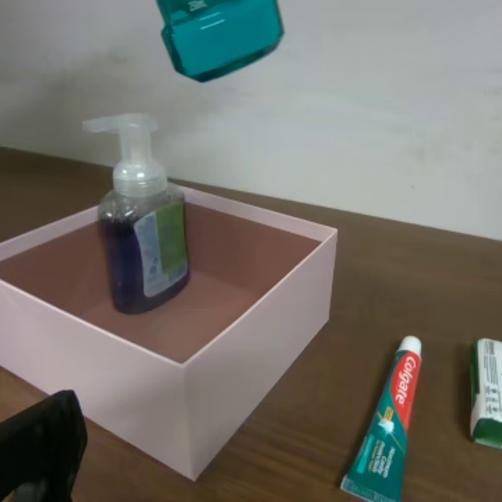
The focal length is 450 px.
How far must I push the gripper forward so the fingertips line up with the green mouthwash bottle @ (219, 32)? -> 21.5 cm
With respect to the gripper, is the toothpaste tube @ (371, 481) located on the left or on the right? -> right
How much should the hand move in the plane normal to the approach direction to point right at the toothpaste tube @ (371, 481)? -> right: 4.0 cm and down: 16.1 cm
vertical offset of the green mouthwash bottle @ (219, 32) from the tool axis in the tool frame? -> up: 7.7 cm
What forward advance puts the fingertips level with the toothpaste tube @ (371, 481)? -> 11.1 cm
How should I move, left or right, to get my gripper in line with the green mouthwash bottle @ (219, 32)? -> left
